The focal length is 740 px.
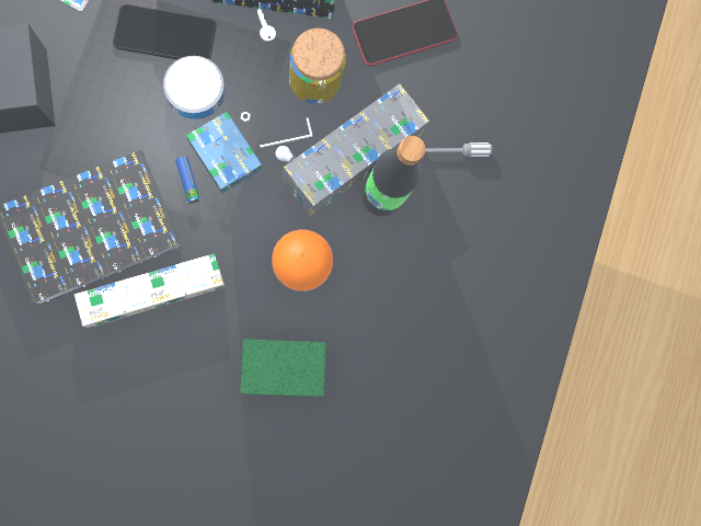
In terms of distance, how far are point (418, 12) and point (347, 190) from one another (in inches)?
11.56

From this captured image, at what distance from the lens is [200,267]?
995 mm

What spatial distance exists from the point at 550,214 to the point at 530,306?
0.14m

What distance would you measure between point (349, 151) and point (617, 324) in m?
1.21

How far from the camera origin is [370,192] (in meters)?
1.00

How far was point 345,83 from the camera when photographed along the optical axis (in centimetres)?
109.5

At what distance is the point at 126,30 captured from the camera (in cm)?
106.3

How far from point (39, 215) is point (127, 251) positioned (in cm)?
12.9

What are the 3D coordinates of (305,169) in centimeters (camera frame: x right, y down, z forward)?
(-6.1, -12.6, 99.5)

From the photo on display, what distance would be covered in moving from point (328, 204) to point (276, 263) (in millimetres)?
132

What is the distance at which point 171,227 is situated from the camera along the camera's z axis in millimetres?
1008

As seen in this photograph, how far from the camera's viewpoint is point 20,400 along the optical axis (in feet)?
3.22

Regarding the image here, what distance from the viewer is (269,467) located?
100.3cm

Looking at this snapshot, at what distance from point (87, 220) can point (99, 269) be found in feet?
0.23

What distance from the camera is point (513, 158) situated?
1105 millimetres

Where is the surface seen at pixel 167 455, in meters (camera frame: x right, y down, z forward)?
(-0.248, 0.260, 0.990)

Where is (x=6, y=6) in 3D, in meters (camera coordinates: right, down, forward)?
(-0.503, -0.375, 1.058)

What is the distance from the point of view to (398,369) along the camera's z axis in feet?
3.41
